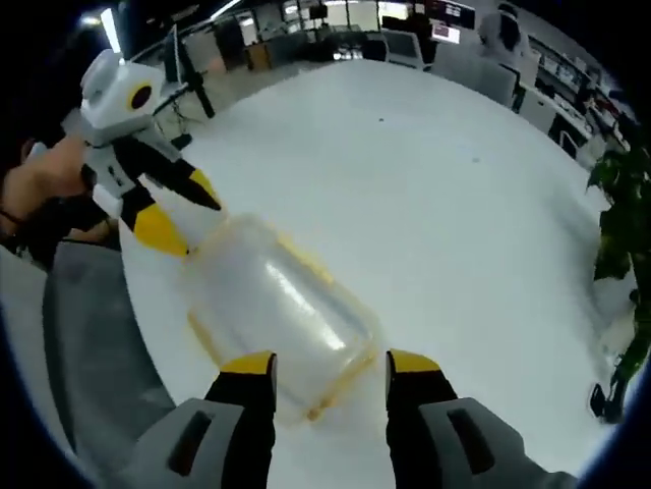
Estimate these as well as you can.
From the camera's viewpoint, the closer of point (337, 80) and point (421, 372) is point (421, 372).
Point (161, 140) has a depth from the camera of 14.4 cm.
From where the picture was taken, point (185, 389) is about 17.8 cm away.
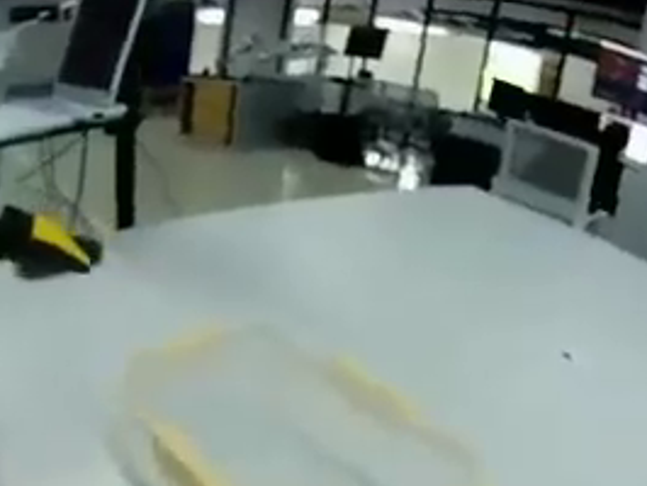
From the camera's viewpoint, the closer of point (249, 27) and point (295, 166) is point (295, 166).
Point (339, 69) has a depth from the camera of 532.4 cm.
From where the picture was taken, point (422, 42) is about 517.7 cm away.
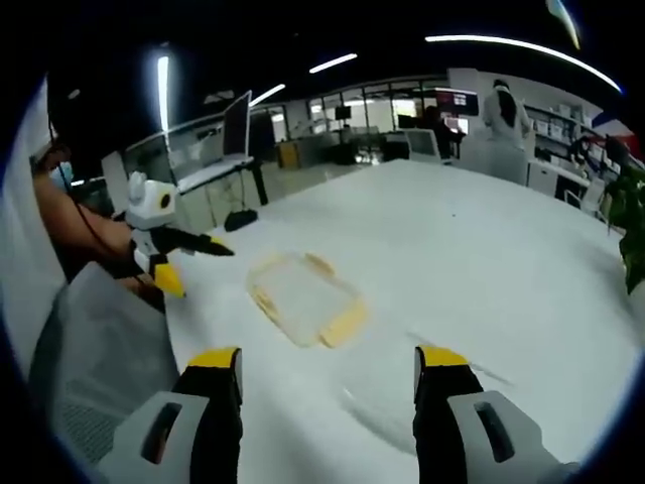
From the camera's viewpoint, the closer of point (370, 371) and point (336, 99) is point (370, 371).
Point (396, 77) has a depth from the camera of 337.9 cm.
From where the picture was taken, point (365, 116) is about 435.9 cm away.
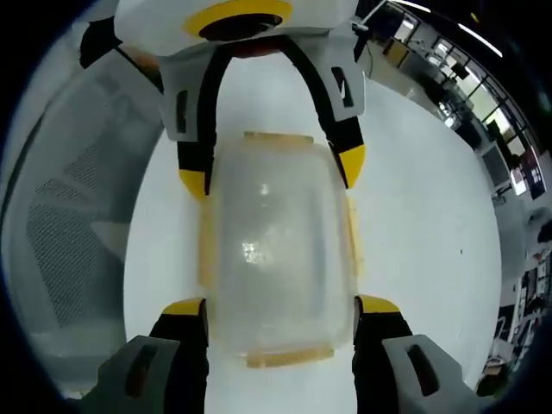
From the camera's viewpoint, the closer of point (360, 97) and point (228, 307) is point (360, 97).
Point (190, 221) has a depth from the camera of 18.4 cm.
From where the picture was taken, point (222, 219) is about 16.3 cm away.
